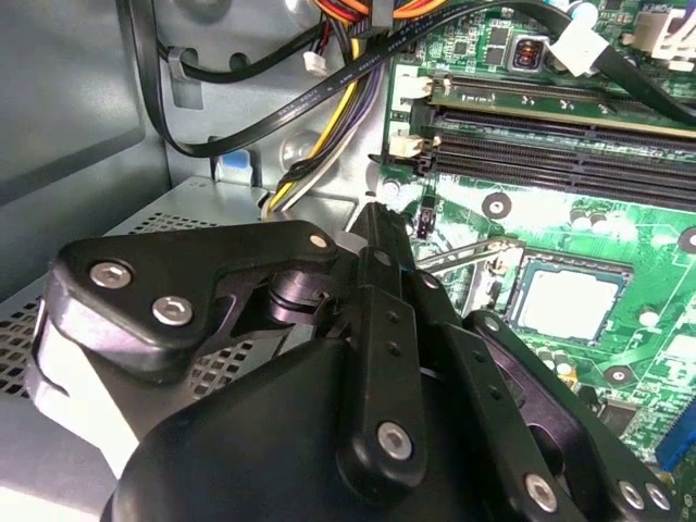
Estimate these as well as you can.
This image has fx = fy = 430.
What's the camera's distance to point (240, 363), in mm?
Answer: About 113 millimetres from the camera.
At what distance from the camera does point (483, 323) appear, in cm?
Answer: Estimated at 12.0 centimetres.
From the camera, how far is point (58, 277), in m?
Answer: Depth: 0.066 metres.
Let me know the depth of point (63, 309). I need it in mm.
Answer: Depth: 65 millimetres.
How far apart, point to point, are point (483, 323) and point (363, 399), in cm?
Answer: That's roughly 6.4 centimetres.
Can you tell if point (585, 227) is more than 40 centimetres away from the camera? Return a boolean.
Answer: False
